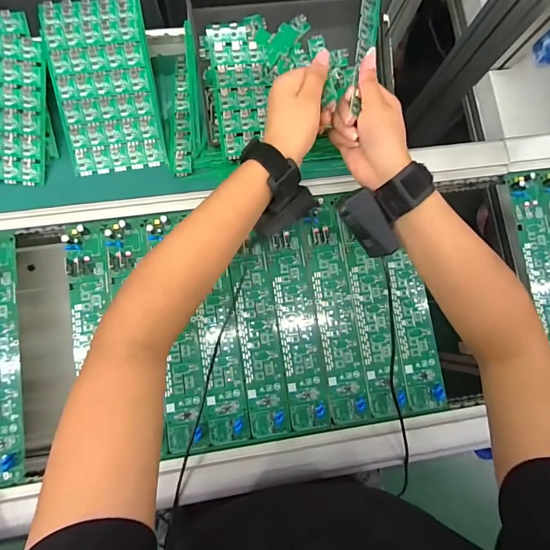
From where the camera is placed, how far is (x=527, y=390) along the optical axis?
0.992ft

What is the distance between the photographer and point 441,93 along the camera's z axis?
80.4cm

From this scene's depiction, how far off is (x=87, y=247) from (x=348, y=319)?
330mm

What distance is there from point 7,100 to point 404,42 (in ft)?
4.171

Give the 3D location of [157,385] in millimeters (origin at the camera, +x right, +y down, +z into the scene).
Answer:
(-89, 84, 280)

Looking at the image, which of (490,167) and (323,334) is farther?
(490,167)

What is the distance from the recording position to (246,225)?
34.0 centimetres

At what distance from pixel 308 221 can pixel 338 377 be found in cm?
19.7

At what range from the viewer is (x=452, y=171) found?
19.49 inches

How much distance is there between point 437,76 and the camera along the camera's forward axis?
799 mm

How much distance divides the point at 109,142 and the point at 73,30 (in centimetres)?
12.5

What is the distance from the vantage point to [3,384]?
41.8cm

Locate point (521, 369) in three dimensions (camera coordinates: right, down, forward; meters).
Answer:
(0.208, 0.079, 0.309)

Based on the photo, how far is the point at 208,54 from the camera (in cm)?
43.6

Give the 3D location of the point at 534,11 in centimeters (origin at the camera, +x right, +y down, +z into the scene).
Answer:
(38.9, -39.5, 55.1)

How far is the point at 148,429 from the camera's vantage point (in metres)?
0.255

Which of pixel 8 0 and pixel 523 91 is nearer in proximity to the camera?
pixel 8 0

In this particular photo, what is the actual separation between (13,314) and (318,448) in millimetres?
391

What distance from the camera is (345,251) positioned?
1.539ft

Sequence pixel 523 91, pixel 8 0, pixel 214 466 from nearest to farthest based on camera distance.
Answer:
pixel 214 466, pixel 8 0, pixel 523 91

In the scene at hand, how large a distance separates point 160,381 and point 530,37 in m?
0.731

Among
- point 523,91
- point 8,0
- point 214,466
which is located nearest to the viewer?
point 214,466
